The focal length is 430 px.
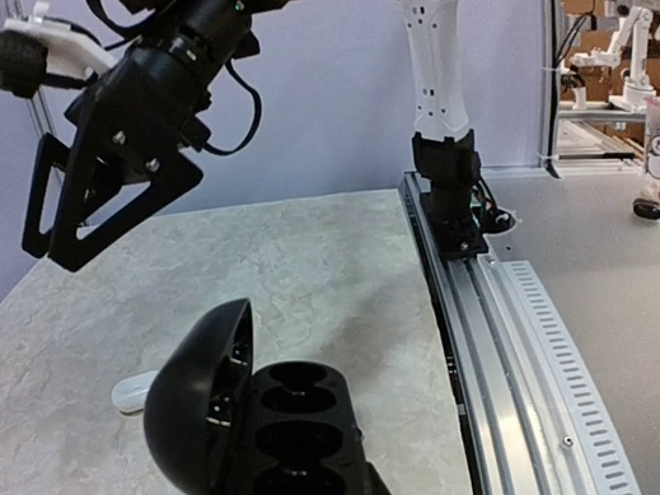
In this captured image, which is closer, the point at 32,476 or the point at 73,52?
the point at 73,52

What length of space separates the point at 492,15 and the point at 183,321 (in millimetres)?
711

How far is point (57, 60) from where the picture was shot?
0.187 m

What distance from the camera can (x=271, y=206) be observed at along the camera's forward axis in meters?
0.781

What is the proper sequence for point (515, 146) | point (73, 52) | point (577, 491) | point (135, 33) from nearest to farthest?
point (73, 52) < point (135, 33) < point (577, 491) < point (515, 146)

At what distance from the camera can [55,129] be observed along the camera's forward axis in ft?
2.584

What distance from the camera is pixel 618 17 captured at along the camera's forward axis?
0.683 m

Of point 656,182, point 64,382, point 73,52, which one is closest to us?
point 73,52

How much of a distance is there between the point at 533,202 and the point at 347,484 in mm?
710

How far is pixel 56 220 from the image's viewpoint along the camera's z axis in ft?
0.536

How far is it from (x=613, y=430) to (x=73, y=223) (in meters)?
0.425

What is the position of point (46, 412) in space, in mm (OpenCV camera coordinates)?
(-316, 186, 388)

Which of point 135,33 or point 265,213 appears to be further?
point 265,213

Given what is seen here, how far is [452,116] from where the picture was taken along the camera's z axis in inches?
20.35

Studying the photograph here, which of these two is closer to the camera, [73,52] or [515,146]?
[73,52]

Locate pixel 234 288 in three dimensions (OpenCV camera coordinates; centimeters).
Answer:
(-12.7, 5.4, 56.6)

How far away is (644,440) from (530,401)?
0.117m

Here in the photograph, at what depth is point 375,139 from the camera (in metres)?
0.796

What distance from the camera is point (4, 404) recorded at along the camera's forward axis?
0.400 m

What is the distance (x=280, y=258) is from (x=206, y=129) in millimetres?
408

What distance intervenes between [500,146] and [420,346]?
1.705 ft

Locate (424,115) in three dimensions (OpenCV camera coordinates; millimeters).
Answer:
(122, -169, 531)

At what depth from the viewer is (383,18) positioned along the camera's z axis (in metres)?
0.683
